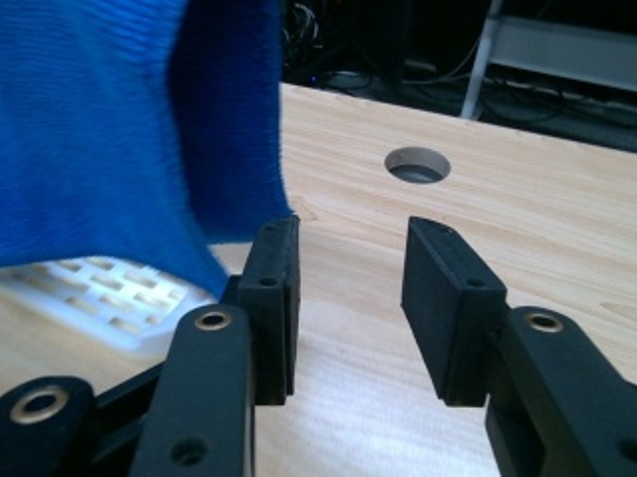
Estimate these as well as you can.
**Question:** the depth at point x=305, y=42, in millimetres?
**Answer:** 1685mm

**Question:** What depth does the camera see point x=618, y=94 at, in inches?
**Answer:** 64.4in

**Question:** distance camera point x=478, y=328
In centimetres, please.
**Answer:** 7.9cm

